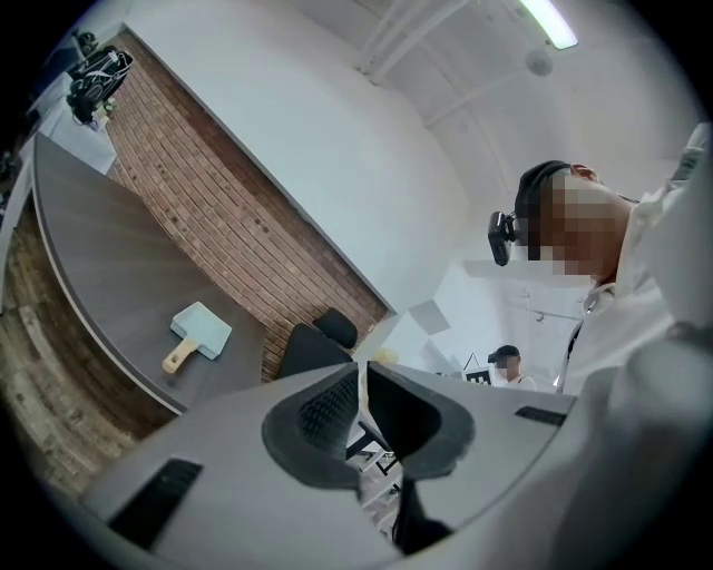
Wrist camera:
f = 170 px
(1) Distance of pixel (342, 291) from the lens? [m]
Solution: 1.177m
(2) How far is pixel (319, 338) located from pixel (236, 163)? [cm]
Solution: 121.1cm
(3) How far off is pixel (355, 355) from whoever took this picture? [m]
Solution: 1.202m
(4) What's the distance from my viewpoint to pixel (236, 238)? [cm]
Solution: 83.3cm
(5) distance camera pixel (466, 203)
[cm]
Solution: 159.2cm
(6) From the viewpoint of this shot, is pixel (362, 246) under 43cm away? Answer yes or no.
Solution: no
